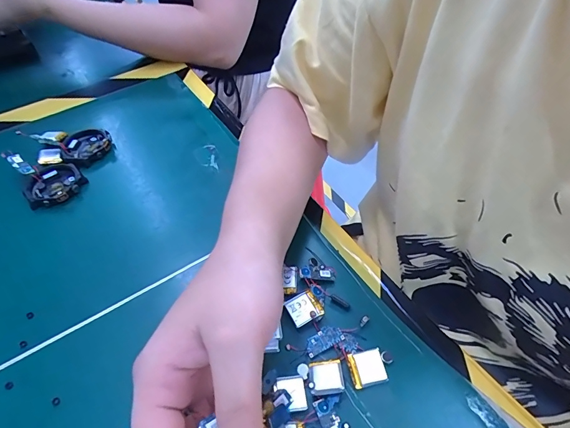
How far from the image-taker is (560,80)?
17.1 centimetres

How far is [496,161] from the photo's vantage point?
21.2 cm

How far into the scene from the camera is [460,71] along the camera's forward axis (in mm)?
205

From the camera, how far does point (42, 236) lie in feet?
1.070

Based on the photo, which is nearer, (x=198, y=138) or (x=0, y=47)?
(x=198, y=138)

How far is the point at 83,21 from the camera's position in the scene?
1.667ft

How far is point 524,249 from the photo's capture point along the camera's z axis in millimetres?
219

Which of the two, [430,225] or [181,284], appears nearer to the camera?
[430,225]

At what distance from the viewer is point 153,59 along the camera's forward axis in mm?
506

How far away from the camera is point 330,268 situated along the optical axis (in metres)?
0.282

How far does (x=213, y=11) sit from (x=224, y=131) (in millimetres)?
186

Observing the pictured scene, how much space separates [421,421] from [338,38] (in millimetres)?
267

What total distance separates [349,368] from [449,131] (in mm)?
168

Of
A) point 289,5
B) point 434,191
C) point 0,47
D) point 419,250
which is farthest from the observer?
point 289,5

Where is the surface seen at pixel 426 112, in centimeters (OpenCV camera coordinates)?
(9.2, -6.6, 22.6)

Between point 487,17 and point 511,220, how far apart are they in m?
0.118

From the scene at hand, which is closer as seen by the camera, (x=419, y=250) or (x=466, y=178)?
(x=466, y=178)

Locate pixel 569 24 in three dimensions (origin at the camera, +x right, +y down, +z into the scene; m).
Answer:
(0.131, -0.087, 0.161)

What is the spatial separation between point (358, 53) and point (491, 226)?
14.6cm

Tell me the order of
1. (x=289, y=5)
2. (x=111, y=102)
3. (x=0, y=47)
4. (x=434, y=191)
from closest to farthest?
1. (x=434, y=191)
2. (x=111, y=102)
3. (x=0, y=47)
4. (x=289, y=5)

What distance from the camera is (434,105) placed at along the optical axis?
0.222m

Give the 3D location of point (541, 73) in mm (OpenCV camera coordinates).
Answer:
(130, -71, 177)

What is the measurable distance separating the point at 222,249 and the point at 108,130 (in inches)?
11.66
